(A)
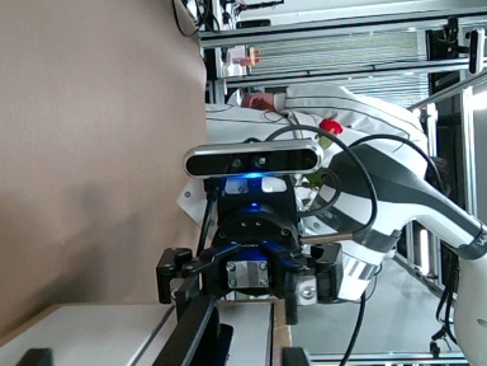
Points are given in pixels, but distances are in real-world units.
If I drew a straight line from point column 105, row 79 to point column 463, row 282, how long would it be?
507 mm.

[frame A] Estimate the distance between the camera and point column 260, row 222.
388 mm.

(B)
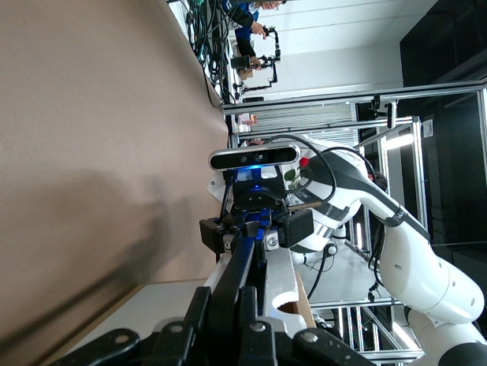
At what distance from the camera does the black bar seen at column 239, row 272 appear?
162 mm.

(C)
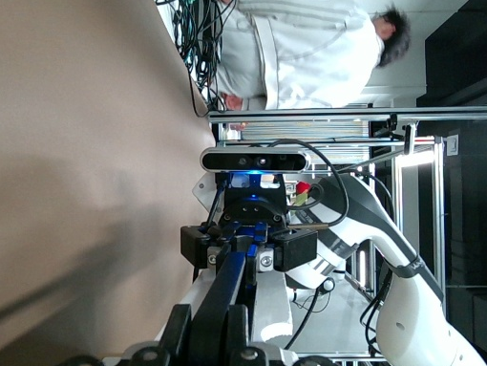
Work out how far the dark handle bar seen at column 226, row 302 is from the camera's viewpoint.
153 mm.

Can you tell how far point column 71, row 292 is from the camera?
359 mm.

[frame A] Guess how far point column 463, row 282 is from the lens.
620 mm.

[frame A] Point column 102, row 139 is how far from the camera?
588 mm.

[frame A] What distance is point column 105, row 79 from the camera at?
610 mm.

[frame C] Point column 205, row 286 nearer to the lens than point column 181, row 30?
Yes.

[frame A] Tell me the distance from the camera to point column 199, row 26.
1502 mm.

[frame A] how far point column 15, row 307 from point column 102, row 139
264 mm.

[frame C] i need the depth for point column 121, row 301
495 mm.

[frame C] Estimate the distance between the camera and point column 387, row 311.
631 mm.

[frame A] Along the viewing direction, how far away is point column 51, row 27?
461 mm.

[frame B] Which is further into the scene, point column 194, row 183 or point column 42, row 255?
Point column 194, row 183.

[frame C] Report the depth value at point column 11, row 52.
268 mm.

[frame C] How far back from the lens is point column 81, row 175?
383 mm.

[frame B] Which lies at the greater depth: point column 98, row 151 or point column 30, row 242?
Point column 98, row 151.

